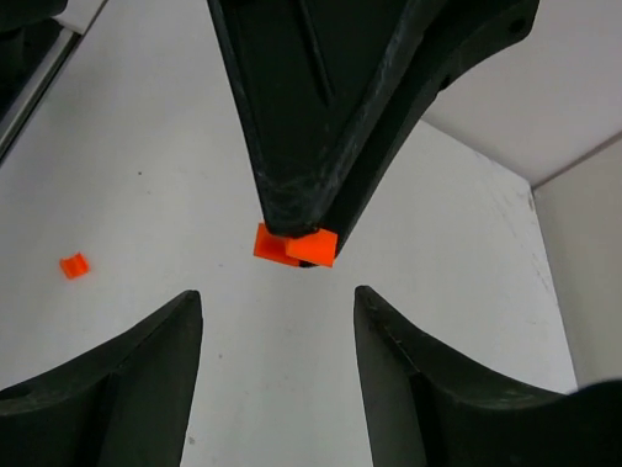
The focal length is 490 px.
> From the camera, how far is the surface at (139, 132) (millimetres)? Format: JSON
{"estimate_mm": 474}
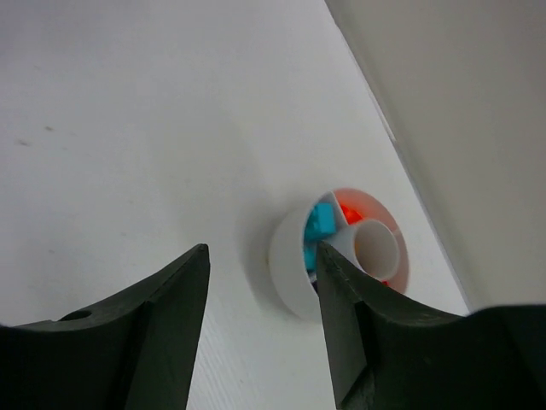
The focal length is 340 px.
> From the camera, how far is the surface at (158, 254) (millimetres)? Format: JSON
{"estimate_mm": 351}
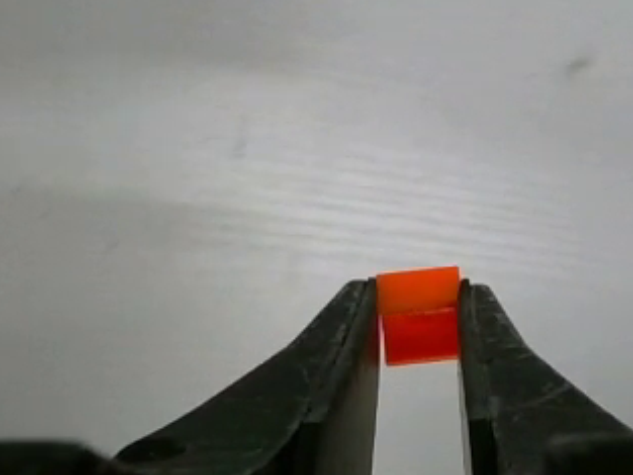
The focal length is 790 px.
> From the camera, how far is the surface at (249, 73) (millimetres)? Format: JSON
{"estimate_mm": 201}
